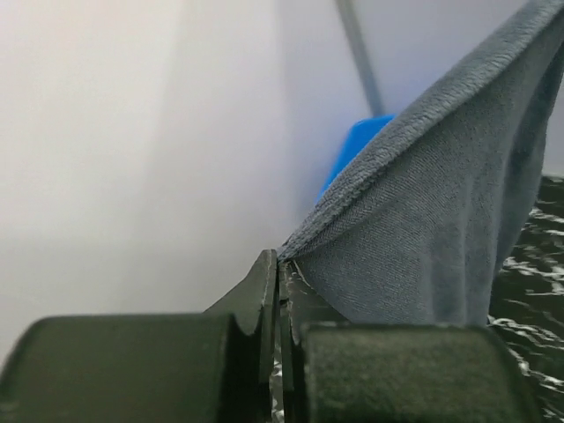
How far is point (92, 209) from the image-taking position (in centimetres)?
66.1

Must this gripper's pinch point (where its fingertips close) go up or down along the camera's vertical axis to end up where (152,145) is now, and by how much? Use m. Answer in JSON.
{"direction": "up", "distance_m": 0.160}

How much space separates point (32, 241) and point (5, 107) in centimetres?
23.0

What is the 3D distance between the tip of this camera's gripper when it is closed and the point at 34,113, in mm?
615

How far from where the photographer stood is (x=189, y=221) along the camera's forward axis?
0.798 meters

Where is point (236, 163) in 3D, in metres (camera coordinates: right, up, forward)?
(-0.114, 0.125, 0.836)

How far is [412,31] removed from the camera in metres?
0.842

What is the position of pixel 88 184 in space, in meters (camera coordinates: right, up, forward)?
(-0.368, 0.057, 0.644)

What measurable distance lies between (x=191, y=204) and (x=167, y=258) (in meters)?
0.137

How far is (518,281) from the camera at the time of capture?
25.23 inches

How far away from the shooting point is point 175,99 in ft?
2.308

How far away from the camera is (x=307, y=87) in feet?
2.984

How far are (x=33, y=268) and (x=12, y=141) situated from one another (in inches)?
9.04

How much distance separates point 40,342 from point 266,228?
3.031 feet

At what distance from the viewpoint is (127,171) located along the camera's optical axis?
2.238 feet

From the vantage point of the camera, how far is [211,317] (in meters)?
0.035

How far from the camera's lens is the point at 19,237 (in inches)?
23.57

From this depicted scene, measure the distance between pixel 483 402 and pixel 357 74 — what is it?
1088mm

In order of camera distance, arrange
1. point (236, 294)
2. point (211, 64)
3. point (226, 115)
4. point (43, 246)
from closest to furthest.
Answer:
point (236, 294)
point (43, 246)
point (211, 64)
point (226, 115)

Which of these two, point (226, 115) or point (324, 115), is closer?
point (226, 115)

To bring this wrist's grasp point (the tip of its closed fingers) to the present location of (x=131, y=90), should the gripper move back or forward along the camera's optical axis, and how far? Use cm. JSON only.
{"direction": "forward", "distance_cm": 49.8}

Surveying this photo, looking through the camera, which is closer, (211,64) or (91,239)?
(91,239)

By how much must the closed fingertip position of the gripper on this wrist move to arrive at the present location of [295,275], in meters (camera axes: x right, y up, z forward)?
(0.006, 0.000, -0.041)

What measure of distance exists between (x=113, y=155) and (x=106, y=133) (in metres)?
0.043

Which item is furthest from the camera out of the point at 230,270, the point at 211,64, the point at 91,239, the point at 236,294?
the point at 230,270

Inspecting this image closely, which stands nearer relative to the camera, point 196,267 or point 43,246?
point 43,246

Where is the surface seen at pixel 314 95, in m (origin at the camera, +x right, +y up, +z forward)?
(0.084, 0.323, 0.930)
